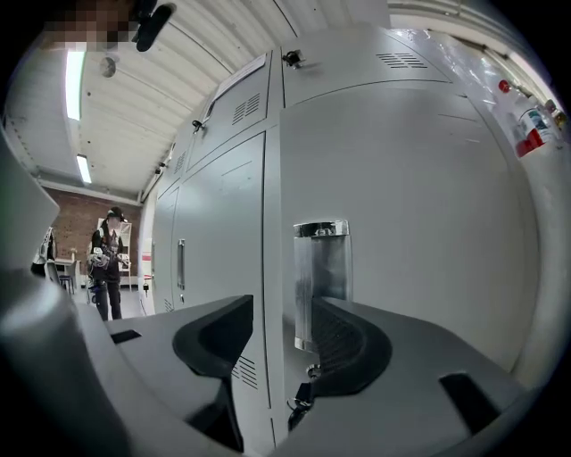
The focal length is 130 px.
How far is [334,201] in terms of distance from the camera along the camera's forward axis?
0.112 m

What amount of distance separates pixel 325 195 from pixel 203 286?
22.4cm

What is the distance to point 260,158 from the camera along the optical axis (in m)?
0.166

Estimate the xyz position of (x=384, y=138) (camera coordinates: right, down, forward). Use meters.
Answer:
(0.093, -0.084, 0.096)

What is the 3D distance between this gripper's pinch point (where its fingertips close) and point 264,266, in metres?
0.039

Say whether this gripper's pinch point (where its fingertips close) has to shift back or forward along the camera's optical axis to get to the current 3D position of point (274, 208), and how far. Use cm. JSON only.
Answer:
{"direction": "forward", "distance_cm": 3.8}

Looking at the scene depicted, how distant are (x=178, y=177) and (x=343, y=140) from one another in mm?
424

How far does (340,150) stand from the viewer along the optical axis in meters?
0.115

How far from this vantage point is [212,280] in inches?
7.16

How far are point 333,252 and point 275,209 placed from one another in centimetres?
7.6

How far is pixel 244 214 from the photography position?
6.53 inches

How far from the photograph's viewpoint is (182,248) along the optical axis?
24.5 cm

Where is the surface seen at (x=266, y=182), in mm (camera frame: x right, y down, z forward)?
(-22, -54, 155)

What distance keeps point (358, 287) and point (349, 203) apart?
68mm

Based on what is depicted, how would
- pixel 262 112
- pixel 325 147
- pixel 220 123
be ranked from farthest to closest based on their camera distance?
1. pixel 220 123
2. pixel 262 112
3. pixel 325 147

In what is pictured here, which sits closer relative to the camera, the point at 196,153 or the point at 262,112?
the point at 262,112

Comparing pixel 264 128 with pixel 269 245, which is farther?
pixel 264 128

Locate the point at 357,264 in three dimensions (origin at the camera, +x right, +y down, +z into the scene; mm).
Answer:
(56, 28, 94)

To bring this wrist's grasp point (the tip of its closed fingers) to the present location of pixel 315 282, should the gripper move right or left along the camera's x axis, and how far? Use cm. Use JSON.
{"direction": "right", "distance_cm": 3.2}

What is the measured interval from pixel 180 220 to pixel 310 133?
31.4 cm

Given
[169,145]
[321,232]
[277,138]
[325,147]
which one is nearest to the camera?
[321,232]

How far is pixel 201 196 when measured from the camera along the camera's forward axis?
9.01 inches

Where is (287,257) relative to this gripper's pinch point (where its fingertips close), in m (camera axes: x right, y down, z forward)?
(0.010, -0.025, 0.021)

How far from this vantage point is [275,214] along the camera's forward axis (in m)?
0.143

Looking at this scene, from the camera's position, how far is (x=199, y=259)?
0.206 m

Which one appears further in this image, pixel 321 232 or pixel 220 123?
pixel 220 123

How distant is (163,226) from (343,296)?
486 mm
